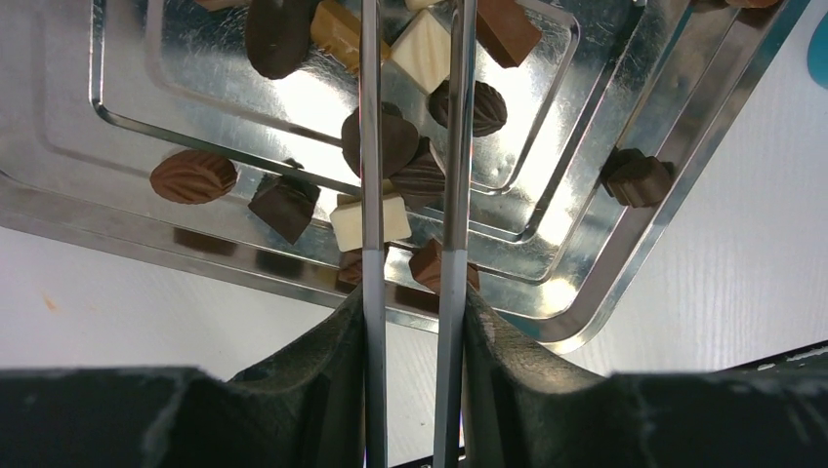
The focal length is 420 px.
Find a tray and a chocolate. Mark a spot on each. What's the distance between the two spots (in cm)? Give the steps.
Tray: at (634, 72), depth ≈ 19.8 cm
Chocolate: at (193, 177), depth ≈ 19.0 cm
Gap across the image ≈ 21.0 cm
Depth gap = 19.8 - 19.0 = 0.8 cm
Distance = √(gap across the image² + depth gap²) = √(21.0² + 0.8²) = 21.0 cm
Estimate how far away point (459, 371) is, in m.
0.109
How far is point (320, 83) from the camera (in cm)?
19.1
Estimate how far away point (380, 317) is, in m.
0.113
